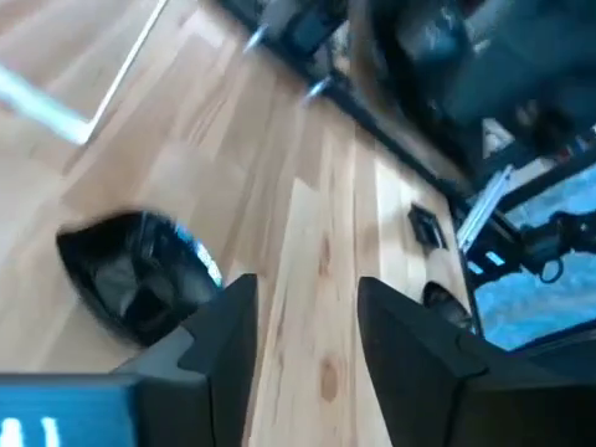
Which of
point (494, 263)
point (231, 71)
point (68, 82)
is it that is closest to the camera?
point (68, 82)

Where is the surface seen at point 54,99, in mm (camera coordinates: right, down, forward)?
(-176, -89, 280)

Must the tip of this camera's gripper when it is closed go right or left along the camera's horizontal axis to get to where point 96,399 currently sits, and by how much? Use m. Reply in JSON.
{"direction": "left", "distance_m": 0.022}

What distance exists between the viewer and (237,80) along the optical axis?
455mm

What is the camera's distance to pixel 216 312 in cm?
7.8

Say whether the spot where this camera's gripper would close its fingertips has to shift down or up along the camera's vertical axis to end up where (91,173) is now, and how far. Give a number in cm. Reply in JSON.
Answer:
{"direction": "up", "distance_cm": 5.5}

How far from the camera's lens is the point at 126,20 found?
377 mm

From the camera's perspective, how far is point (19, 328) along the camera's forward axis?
0.655 ft

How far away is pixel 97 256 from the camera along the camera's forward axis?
0.753 feet

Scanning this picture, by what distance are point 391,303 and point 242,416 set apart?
0.04 metres

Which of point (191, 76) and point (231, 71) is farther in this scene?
point (231, 71)

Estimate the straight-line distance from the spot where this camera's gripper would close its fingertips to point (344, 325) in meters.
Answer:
0.27

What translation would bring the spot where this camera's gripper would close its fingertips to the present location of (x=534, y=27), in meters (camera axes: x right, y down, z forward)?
(0.088, -0.097, 0.052)

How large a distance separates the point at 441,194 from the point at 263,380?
0.52 metres

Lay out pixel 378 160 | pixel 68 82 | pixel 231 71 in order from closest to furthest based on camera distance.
pixel 68 82 → pixel 231 71 → pixel 378 160

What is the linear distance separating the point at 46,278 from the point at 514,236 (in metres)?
0.78

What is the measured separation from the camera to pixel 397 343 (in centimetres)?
8.1

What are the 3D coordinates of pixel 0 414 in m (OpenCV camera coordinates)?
(-0.026, 0.016, 0.033)

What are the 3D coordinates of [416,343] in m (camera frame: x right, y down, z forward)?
(0.021, 0.021, 0.073)

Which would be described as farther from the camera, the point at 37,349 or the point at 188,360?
the point at 37,349

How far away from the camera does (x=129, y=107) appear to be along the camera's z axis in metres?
0.33

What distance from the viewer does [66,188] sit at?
0.26m

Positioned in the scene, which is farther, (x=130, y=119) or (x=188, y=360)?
(x=130, y=119)

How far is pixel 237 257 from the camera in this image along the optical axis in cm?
32.4

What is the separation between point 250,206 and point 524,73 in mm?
242

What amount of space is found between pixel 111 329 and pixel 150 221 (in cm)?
7.0

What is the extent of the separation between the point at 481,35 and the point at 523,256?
73.2 cm
